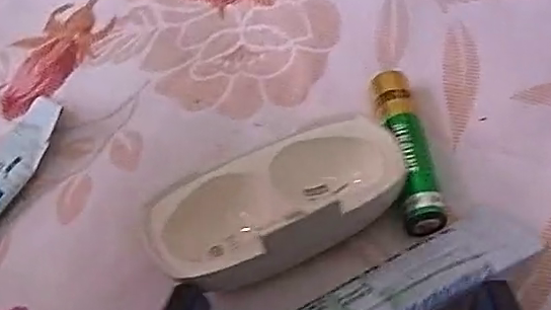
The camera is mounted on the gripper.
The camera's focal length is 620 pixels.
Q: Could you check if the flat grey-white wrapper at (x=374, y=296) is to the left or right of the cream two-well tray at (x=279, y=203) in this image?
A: Right
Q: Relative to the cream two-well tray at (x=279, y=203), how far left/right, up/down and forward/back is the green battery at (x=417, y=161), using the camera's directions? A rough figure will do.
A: Right: 3 centimeters, up: 1 centimeter and forward: 1 centimeter
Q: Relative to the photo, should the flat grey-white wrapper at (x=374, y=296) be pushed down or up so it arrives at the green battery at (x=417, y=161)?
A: Up
